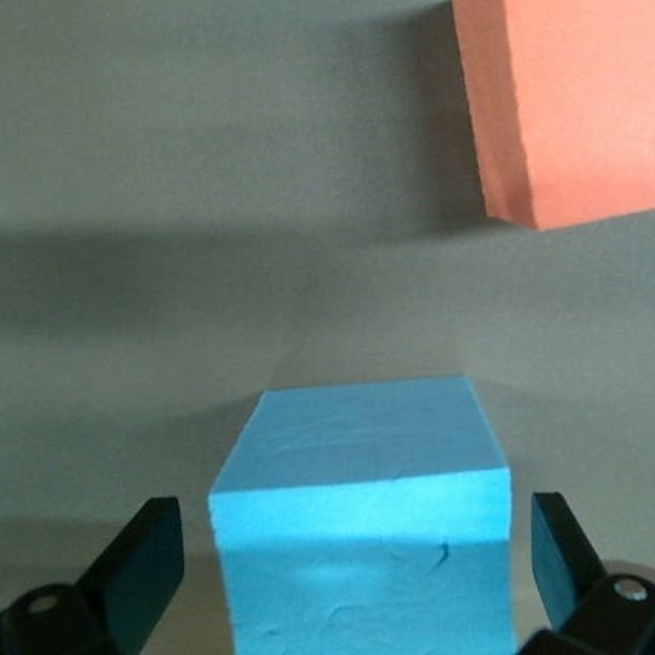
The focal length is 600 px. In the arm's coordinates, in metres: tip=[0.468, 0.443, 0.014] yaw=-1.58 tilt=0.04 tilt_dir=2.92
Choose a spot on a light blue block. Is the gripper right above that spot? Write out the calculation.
Light blue block: pixel (362, 510)
Where the gripper would land: (357, 505)
Gap right in the image ≈ 0.004 m
Gap up in the image ≈ 0.021 m
Image right, in the arm's axes = (cos(yaw), sin(yaw)) = (cos(-1.58), sin(-1.58)) = (-0.009, -1.000)
Image up, in the arm's axes = (-sin(yaw), cos(yaw)) = (1.000, -0.009)
Move = gap right × image right + gap up × image up = 0.004 × (-0.009, -1.000) + 0.021 × (1.000, -0.009) = (0.021, -0.004) m
Target = tip + move = (0.468, 0.443) + (0.021, -0.004) = (0.489, 0.439) m
Length of the move = √(0.021² + (-0.004)²) = 0.021 m
Lined up (within 0.02 m)? 0.021 ≥ 0.02, so no
